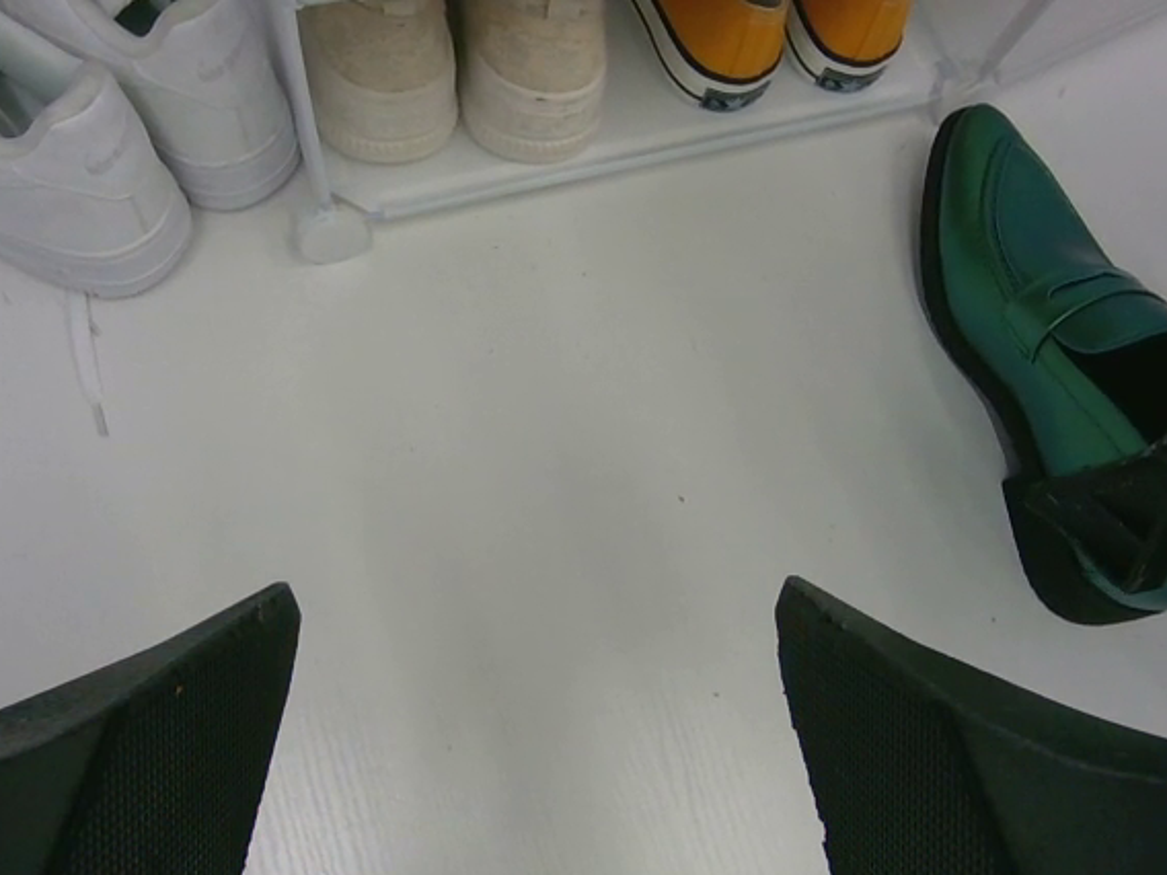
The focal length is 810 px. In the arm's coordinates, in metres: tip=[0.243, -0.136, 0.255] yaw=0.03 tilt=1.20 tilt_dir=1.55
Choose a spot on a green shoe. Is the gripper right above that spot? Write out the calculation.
Green shoe: at (1069, 348)
Spot straight below the gripper: (470, 696)
Error right in the image ≈ 0.286 m
Error up in the image ≈ 0.162 m
Image right, in the arm's axes = (cos(yaw), sin(yaw)) = (cos(0.03), sin(0.03)) = (1.000, 0.030)
Image up, in the arm's axes = (-sin(yaw), cos(yaw)) = (-0.030, 1.000)
Move = error right * image right + error up * image up = 0.286 * (1.000, 0.030) + 0.162 * (-0.030, 1.000) = (0.281, 0.171) m
Goal = tip + move = (0.243, -0.136) + (0.281, 0.171) = (0.524, 0.035) m
Length of the move = sqrt(0.281^2 + 0.171^2) = 0.329 m
Lined up (within 0.02 m)? 0.329 >= 0.02, so no
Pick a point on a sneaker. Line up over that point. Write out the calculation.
Sneaker: at (535, 66)
Spot straight below the gripper: (470, 696)
Error right in the image ≈ 0.020 m
Error up in the image ≈ 0.301 m
Image right, in the arm's axes = (cos(yaw), sin(yaw)) = (cos(0.03), sin(0.03)) = (1.000, 0.030)
Image up, in the arm's axes = (-sin(yaw), cos(yaw)) = (-0.030, 1.000)
Move = error right * image right + error up * image up = 0.020 * (1.000, 0.030) + 0.301 * (-0.030, 1.000) = (0.011, 0.302) m
Goal = tip + move = (0.243, -0.136) + (0.011, 0.302) = (0.254, 0.166) m
Length of the move = sqrt(0.011^2 + 0.302^2) = 0.302 m
Lined up before the move (within 0.02 m)? 0.302 >= 0.02, so no
